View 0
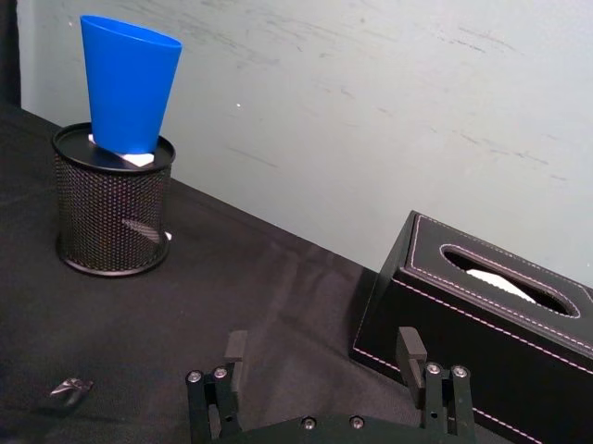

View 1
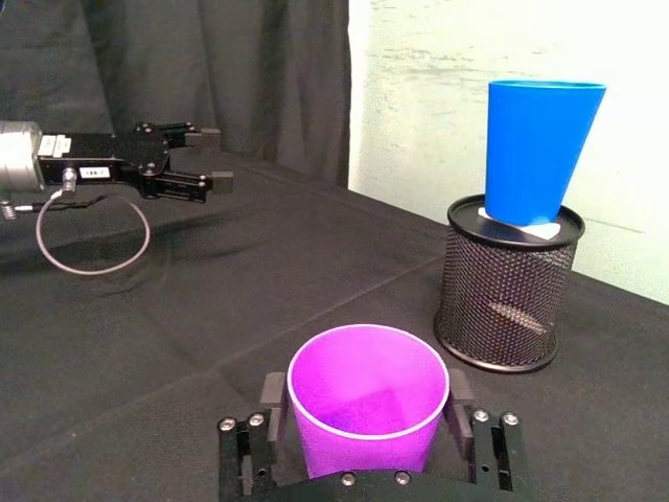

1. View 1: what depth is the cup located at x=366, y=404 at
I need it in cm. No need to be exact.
17
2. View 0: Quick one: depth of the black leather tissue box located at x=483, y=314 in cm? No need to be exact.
24
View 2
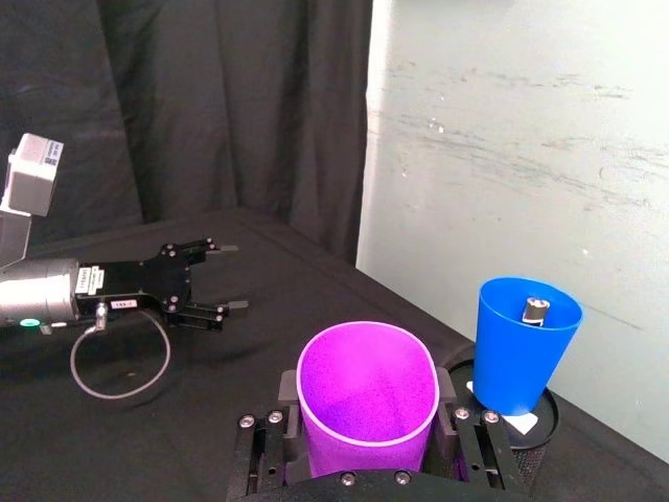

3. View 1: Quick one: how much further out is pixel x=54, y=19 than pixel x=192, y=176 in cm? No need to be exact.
28
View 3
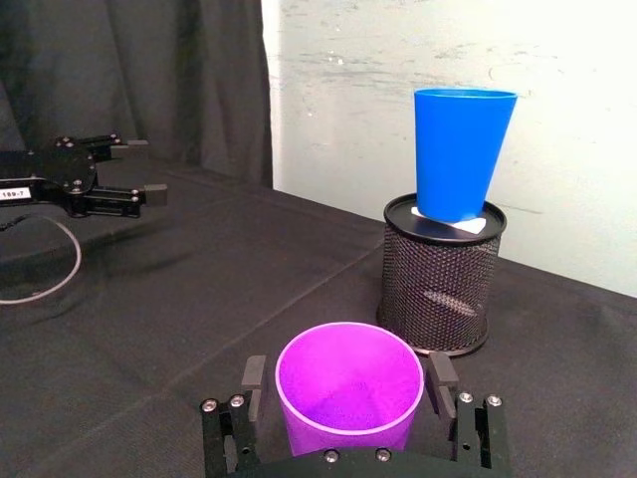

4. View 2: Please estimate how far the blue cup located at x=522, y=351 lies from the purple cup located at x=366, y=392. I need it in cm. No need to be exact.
13
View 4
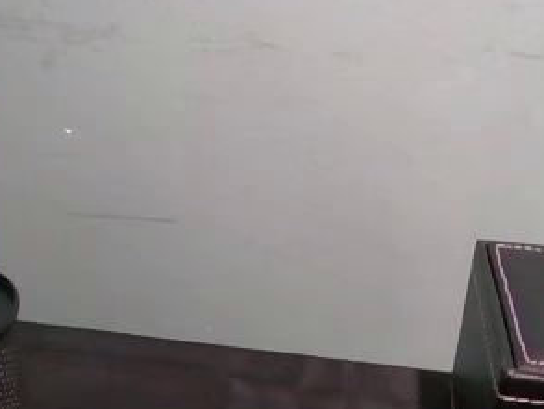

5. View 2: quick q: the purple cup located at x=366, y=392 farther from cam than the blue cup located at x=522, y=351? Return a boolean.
False
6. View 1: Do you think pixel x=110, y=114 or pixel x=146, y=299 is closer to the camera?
pixel x=146, y=299
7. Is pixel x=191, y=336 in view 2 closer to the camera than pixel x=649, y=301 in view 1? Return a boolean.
False
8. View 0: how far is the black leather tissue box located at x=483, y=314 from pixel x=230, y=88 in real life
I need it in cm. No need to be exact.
62
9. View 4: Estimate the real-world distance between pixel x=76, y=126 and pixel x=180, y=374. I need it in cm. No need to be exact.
39
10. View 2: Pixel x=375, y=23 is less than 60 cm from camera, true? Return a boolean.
False
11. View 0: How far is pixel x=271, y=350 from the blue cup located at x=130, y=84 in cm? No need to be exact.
21
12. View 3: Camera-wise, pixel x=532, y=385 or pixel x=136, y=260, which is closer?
pixel x=532, y=385
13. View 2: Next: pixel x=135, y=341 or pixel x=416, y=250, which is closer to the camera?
pixel x=135, y=341
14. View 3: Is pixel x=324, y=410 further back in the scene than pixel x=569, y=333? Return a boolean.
False
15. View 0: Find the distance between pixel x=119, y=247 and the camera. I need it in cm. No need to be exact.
28
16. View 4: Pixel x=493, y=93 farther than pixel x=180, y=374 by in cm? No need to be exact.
26
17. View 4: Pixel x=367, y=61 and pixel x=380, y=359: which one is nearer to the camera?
pixel x=367, y=61
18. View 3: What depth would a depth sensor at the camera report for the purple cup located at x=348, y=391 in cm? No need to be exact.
17
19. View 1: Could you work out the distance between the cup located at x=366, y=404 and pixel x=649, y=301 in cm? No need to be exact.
32
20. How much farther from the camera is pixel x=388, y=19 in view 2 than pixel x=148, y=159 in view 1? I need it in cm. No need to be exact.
50
